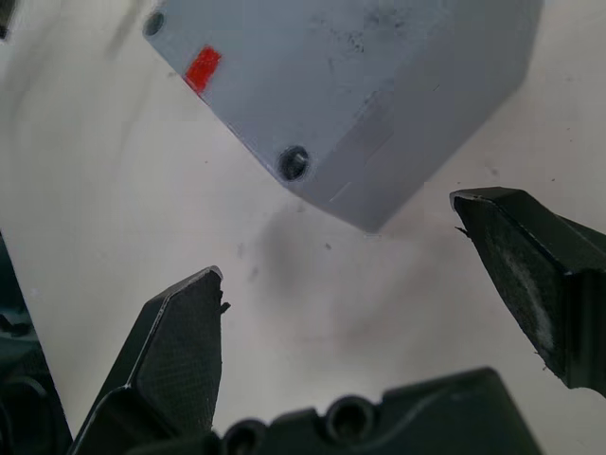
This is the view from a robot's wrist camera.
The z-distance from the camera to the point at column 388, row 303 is 118 mm.
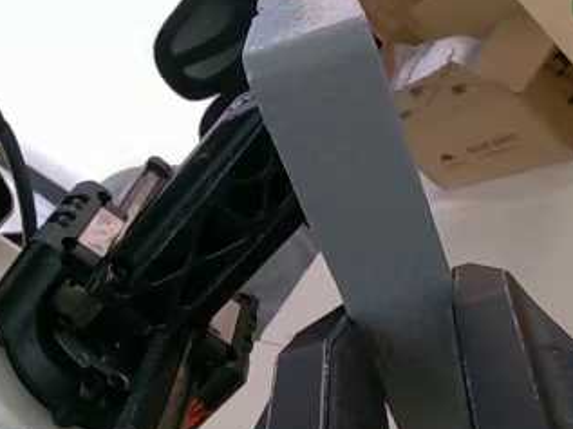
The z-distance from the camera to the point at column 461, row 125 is 497 mm.
